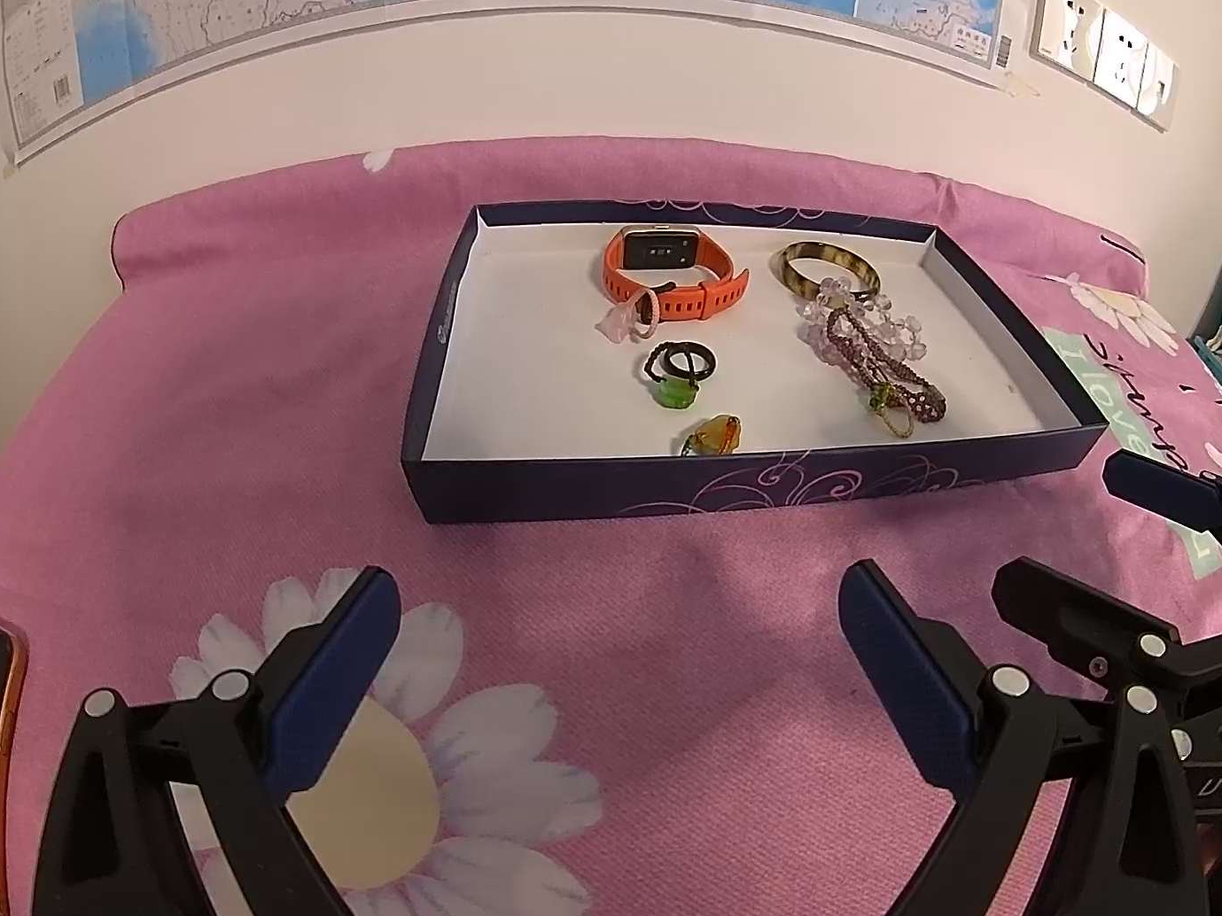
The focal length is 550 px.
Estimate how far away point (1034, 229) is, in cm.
37.5
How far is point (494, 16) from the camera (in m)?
0.278
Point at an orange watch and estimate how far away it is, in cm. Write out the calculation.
Pixel: (639, 249)
Edges: (603, 274), (748, 274)
Apparent size = 748 - 603 = 145 px
Physical size ≈ 7.1 cm
Distance from the camera = focal length · physical size / apparent size = 550 · 7.1 / 145 = 26.9 cm
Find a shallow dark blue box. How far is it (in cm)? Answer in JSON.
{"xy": [521, 397], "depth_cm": 21.4}
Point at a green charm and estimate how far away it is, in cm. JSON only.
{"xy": [673, 392], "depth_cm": 21.0}
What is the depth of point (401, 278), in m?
0.286
